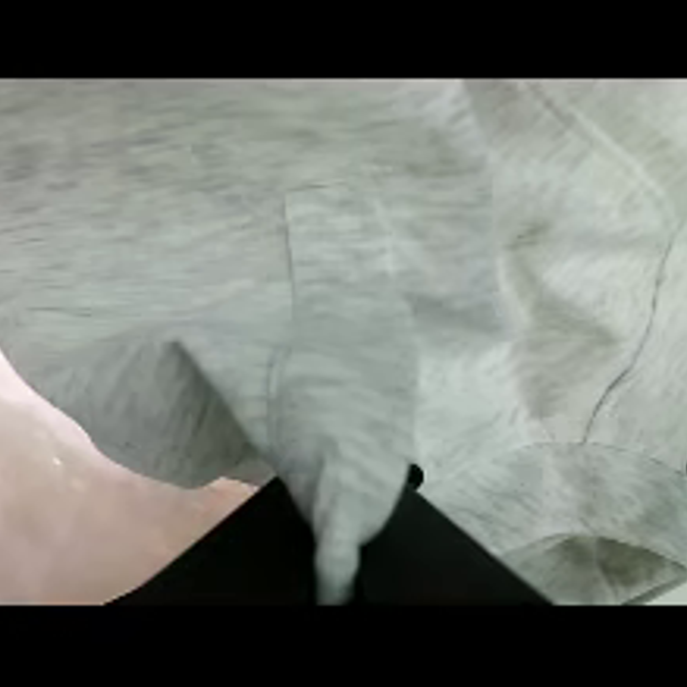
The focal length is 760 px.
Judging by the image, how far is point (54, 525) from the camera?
264mm

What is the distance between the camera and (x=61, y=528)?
26.5cm

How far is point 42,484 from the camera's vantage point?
0.851 ft

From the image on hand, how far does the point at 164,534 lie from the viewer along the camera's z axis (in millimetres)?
274

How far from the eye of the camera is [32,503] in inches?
10.26

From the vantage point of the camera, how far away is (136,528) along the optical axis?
272 millimetres

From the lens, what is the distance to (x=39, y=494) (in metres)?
0.260

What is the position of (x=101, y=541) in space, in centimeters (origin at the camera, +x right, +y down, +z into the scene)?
(-8.8, 7.2, 27.0)

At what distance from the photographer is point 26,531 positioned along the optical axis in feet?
0.862

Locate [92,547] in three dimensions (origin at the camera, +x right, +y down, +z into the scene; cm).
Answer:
(-9.1, 7.4, 27.0)

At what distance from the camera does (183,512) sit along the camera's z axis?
0.894 ft
